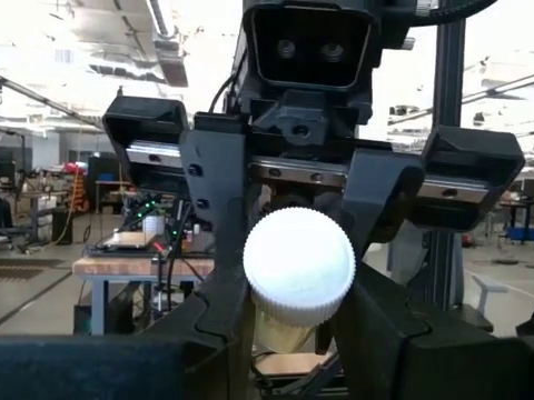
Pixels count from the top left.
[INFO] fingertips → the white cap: 1.1 in
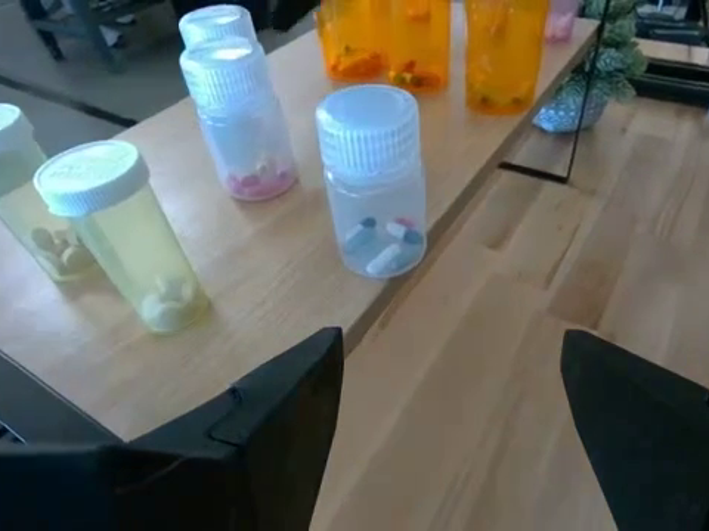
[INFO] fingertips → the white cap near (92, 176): 4.2 in
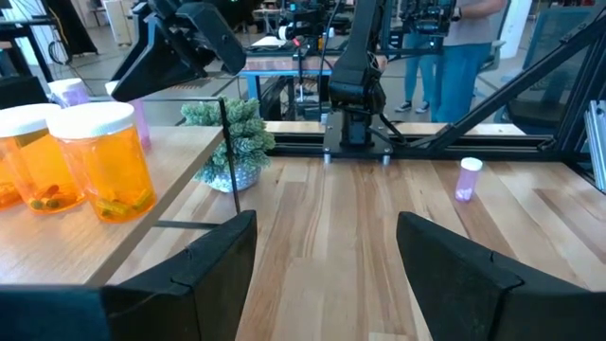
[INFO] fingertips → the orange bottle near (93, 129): 5.9 in
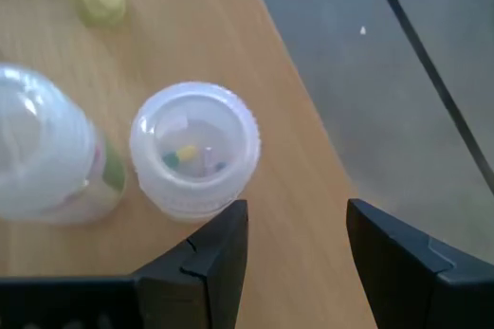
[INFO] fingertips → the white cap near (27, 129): 3.2 in
